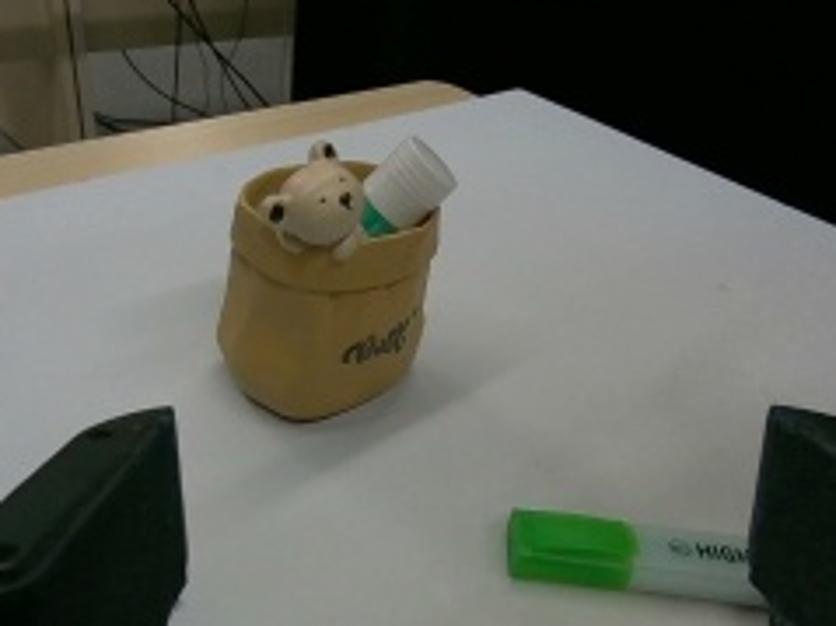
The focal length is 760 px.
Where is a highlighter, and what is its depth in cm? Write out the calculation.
Position in the image: (585, 550)
Edge pixels: (633, 588), (640, 526)
Size in the image = sqrt((640 - 633)^2 + (588 - 526)^2) = 62 px
Real size ≈ 2.1 cm
Distance from the camera = focal length * real size / size in the image = 760 * 2.1 / 62 = 25.7 cm
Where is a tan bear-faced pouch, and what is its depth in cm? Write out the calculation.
Position in the image: (323, 316)
Edge pixels: (229, 283), (422, 316)
Size in the image = sqrt((422 - 229)^2 + (316 - 283)^2) = 196 px
Real size ≈ 7.5 cm
Distance from the camera = focal length * real size / size in the image = 760 * 7.5 / 196 = 29.1 cm
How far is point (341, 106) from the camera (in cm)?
62.7
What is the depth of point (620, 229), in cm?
47.5
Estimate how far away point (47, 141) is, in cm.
173.4
